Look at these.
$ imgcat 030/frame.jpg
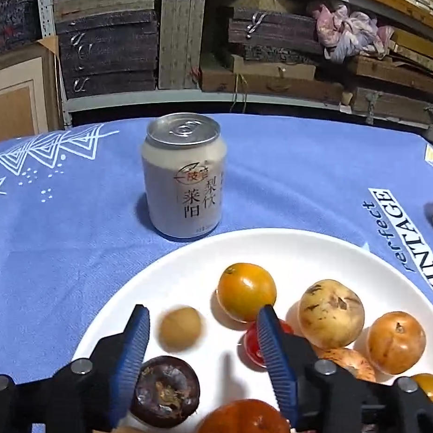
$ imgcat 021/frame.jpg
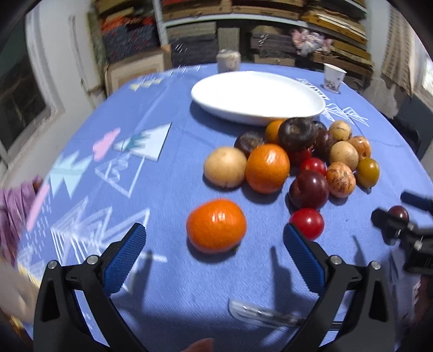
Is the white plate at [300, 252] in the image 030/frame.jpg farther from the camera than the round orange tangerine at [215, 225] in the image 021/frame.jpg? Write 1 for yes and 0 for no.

1

